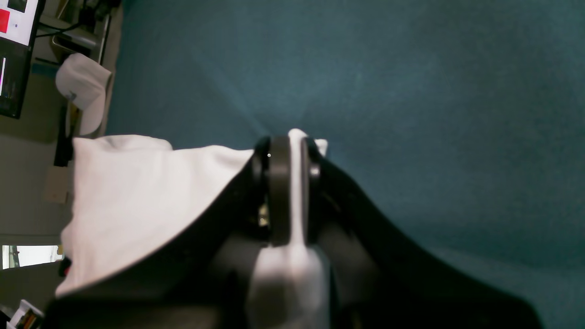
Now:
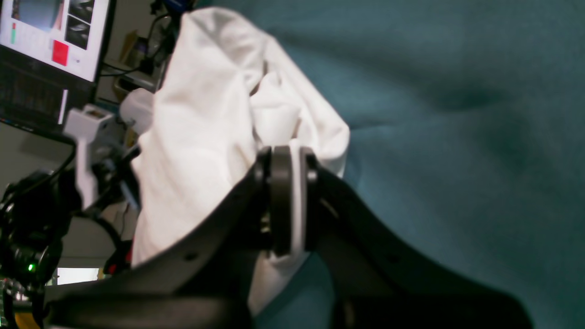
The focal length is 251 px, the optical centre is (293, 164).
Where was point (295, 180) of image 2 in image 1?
moved
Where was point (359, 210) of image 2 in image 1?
on the gripper
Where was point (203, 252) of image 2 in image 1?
on the gripper
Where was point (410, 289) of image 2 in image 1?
on the gripper
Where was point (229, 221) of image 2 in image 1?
on the gripper
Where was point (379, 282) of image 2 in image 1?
on the gripper
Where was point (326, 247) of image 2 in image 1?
on the gripper
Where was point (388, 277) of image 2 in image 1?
on the gripper
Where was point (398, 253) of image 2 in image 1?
on the gripper
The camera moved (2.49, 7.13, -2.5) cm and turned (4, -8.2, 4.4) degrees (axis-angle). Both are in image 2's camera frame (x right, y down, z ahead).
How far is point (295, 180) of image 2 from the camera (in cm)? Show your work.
Same point in image 1: it moved, so can't triangulate
Depth by eye ≈ 9.4 cm
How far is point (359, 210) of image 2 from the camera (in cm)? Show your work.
Same point in image 1: it moves with the camera, so can't triangulate
Depth by eye ≈ 7.5 cm
